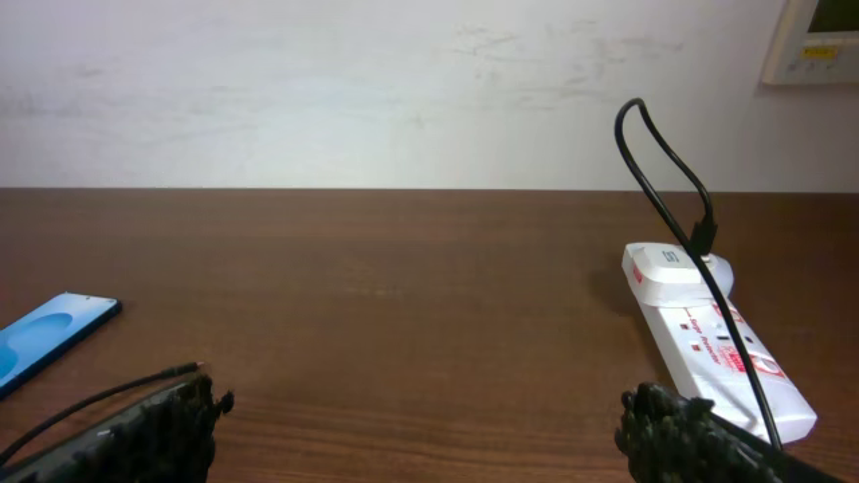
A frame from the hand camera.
State the lateral offset of the phone with respect to the gripper tips. -> Left by 13.1 inches
Along the gripper's axis, how far is the phone ahead of the jaws? -> Approximately 8.8 inches
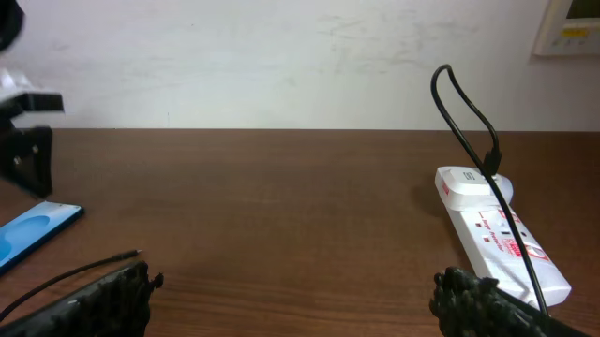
State the lateral offset of the phone with respect to the gripper tips. -> Left by 13.1 inches
Along the gripper's axis, how far is the phone ahead of the jaws? -> Approximately 8.9 inches
